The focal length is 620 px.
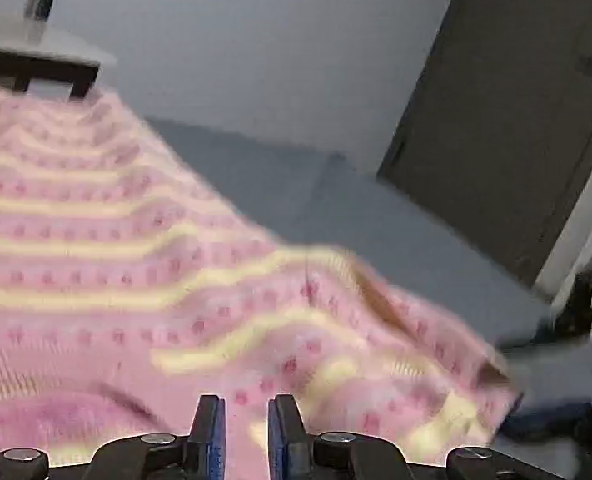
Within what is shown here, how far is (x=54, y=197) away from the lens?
38.0cm

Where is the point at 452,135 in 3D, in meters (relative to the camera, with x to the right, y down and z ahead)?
(0.688, -0.460, 2.667)

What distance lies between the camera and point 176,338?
29.6 centimetres

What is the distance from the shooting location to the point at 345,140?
2604mm

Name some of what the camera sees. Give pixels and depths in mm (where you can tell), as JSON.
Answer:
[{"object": "grey bed", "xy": [384, 216]}, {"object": "closed dark door", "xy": [550, 33], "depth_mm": 2363}]

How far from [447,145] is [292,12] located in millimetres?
969

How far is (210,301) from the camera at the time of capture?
1.113ft

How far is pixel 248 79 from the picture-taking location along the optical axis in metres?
2.11

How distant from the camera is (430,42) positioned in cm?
266.9

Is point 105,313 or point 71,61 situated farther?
point 71,61

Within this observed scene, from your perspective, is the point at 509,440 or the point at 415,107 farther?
the point at 415,107

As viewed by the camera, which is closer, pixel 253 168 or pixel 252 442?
pixel 252 442

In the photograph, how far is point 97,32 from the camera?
1659 mm

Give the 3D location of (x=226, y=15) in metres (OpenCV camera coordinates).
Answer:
(-0.216, -0.723, 1.917)

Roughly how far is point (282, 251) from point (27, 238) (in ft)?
0.57

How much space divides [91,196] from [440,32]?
258.7cm

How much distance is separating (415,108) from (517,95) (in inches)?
19.90

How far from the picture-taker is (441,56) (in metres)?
2.69
